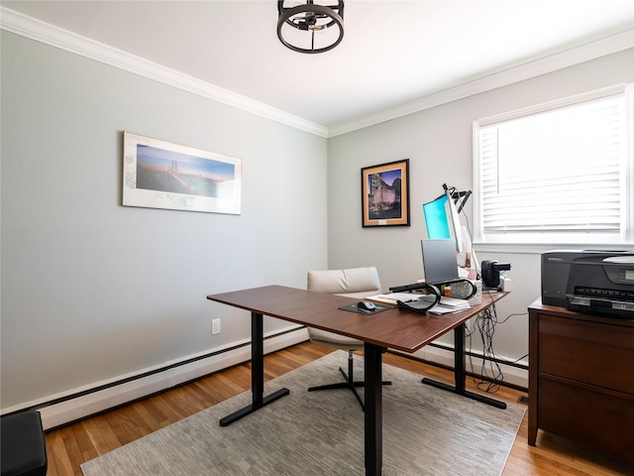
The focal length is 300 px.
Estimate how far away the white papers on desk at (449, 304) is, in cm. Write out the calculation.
Edges: (428, 311), (470, 304)
Actual size ≈ 22.6 cm
Size in pixels = √((470 - 428)² + (311 - 304)²) = 43 px
Distance = focal length × actual size / size in pixels = 300 × 22.6 / 43 = 157.7 cm
